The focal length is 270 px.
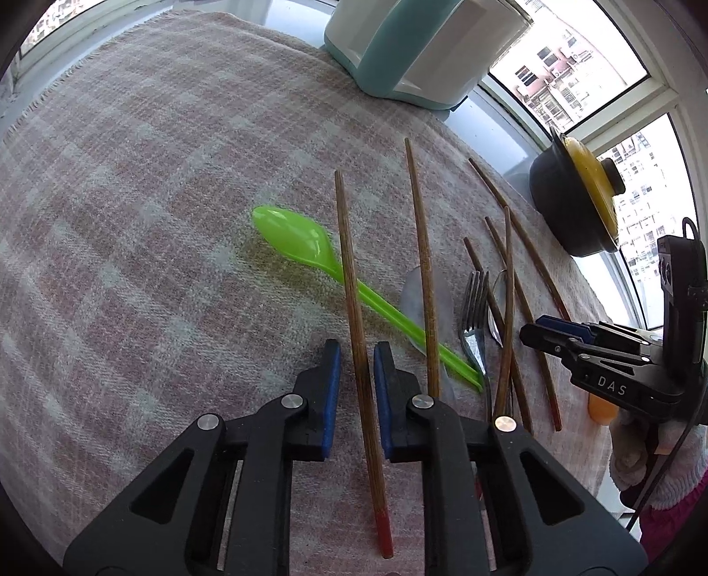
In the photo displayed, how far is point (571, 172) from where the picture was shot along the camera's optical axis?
0.205 meters

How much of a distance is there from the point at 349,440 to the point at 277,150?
0.534 feet

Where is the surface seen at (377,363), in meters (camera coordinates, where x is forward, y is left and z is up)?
(0.102, -0.009, -0.033)

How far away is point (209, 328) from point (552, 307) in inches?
11.42

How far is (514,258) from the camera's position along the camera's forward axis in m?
0.211

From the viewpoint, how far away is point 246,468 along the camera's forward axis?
0.159ft

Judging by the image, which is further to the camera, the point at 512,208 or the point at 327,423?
the point at 512,208

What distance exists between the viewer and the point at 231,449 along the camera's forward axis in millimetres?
60

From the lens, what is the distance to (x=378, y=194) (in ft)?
0.540

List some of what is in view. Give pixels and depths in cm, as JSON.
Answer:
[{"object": "plaid cloth", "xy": [133, 222], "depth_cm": 10.0}, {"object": "green spoon", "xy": [292, 235], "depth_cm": 11.6}]

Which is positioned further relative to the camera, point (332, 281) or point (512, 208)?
point (512, 208)

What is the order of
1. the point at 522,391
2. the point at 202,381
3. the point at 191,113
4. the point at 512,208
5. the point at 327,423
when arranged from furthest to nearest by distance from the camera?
the point at 512,208 > the point at 522,391 > the point at 191,113 > the point at 202,381 > the point at 327,423

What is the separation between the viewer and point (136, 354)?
0.287 feet

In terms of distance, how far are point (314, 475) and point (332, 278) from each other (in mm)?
99

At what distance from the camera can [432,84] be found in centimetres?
18.8

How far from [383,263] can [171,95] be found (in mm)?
187

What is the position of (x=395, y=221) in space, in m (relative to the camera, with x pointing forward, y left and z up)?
(0.164, -0.025, 0.035)

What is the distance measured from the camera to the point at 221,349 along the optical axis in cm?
10.6
